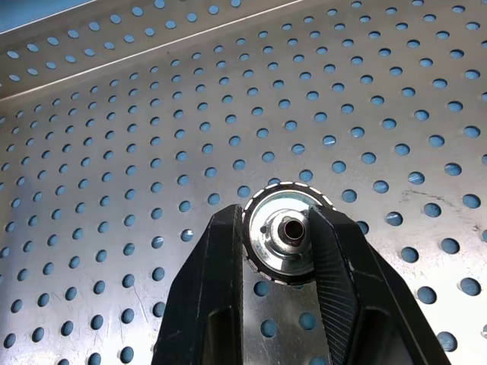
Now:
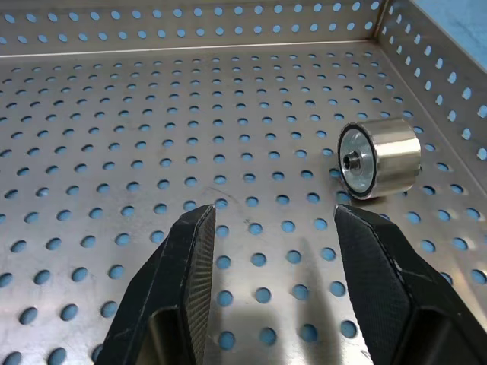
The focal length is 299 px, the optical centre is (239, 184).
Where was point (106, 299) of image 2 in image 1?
hidden
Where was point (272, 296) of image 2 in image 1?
out of view
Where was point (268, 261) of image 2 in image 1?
out of view
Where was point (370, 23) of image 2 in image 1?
out of view
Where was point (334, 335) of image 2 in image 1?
out of view
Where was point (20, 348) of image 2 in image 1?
out of view
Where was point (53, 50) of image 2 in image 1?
[141, 48]
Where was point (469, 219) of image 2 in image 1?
out of view
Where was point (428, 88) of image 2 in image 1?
out of view
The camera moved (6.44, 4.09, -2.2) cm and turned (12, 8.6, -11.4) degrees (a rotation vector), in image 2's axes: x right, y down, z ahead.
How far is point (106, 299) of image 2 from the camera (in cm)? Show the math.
In image 1: hidden, so can't triangulate
Depth by eye ≈ 12.0 cm
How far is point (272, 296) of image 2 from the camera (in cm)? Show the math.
In image 1: out of view, so can't triangulate
Depth by eye ≈ 12.1 cm
